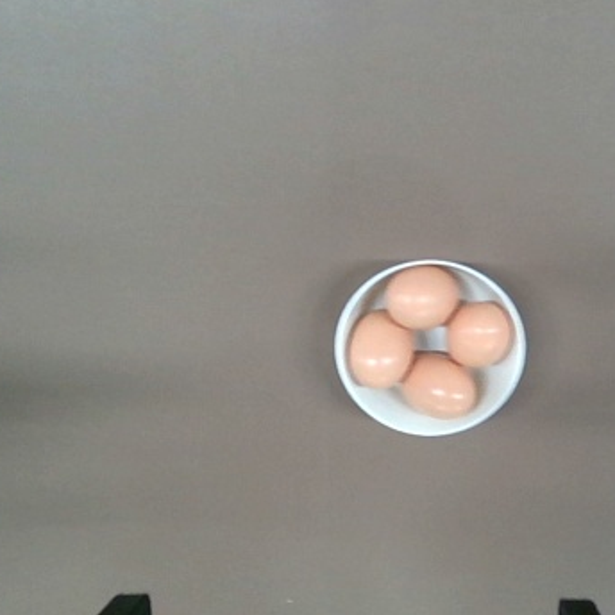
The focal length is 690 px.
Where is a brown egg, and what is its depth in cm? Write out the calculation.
Position in the image: (440, 387)
Edge pixels: (410, 371), (475, 406)
Size in pixels = √((475 − 410)² + (406 − 371)²) = 74 px
Actual size ≈ 4.8 cm
Depth = focal length × actual size / size in pixels = 690 × 4.8 / 74 = 44.8 cm
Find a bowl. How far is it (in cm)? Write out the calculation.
Position in the image: (385, 404)
Edge pixels: (335, 347), (524, 347)
Size in pixels = 524 − 335 = 189 px
Actual size ≈ 12.2 cm
Depth = focal length × actual size / size in pixels = 690 × 12.2 / 189 = 44.5 cm
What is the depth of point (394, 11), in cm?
41.3
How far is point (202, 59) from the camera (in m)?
0.425
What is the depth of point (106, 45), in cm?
42.3
